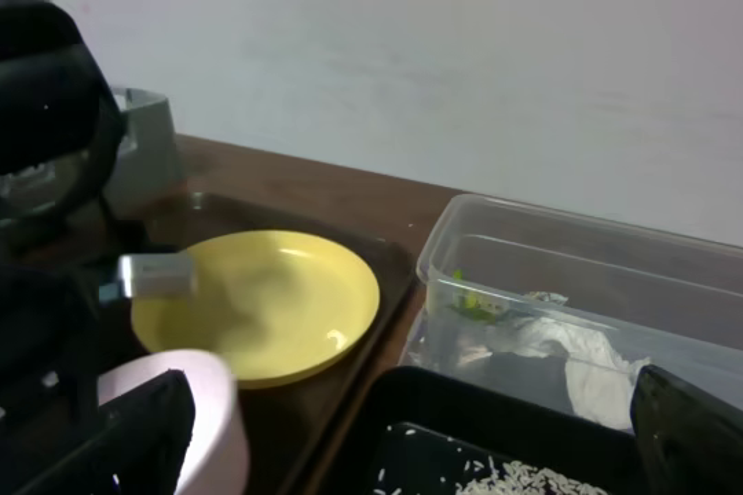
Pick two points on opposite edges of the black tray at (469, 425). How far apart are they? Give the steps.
Real size ≈ 14.6 cm
Opposite edges: (350, 431), (614, 431)
Apparent size = 614 - 350 = 264 px
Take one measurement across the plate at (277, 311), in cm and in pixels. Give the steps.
Real size ≈ 18.0 cm
Opposite edges: (132, 309), (376, 309)
Apparent size = 376 - 132 = 244 px
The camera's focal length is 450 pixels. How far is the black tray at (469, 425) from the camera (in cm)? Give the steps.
Distance from the camera = focal length · real size / apparent size = 450 · 14.6 / 264 = 24.9 cm
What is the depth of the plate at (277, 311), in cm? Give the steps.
Distance from the camera = focal length · real size / apparent size = 450 · 18.0 / 244 = 33.2 cm
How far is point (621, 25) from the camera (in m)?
0.48
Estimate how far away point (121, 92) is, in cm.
53.9
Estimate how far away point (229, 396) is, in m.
0.23
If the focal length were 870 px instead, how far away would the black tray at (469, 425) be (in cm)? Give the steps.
Distance from the camera = focal length · real size / apparent size = 870 · 14.6 / 264 = 48.1 cm
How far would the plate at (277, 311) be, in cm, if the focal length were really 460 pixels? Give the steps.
Distance from the camera = focal length · real size / apparent size = 460 · 18.0 / 244 = 33.9 cm
